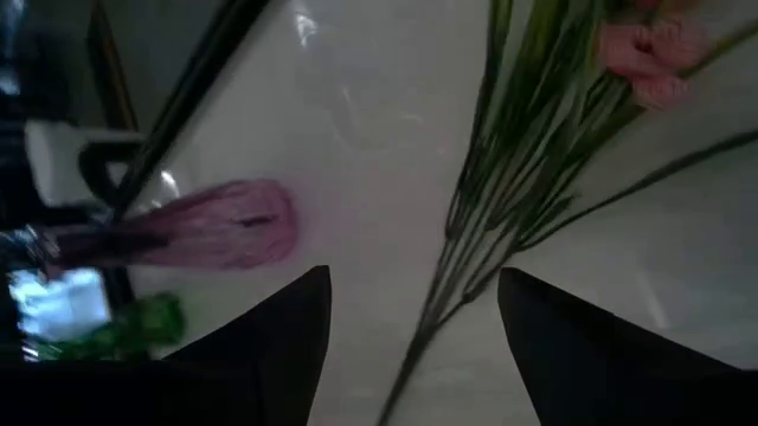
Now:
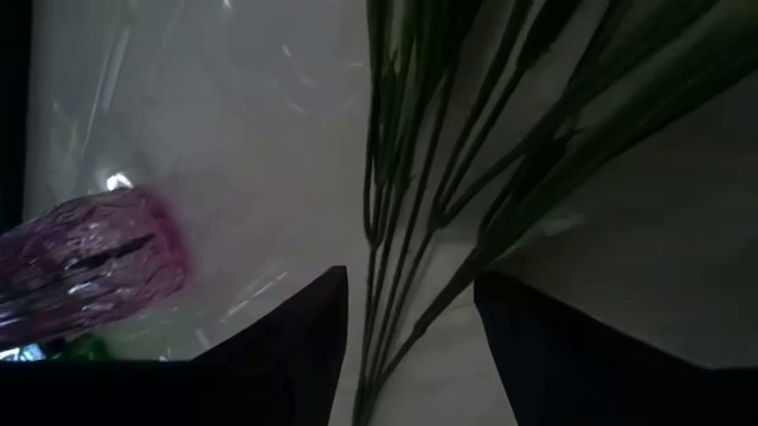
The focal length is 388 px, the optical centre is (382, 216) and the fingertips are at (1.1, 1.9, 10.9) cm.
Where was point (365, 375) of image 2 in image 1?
[421, 329]
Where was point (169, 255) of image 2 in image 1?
[287, 231]
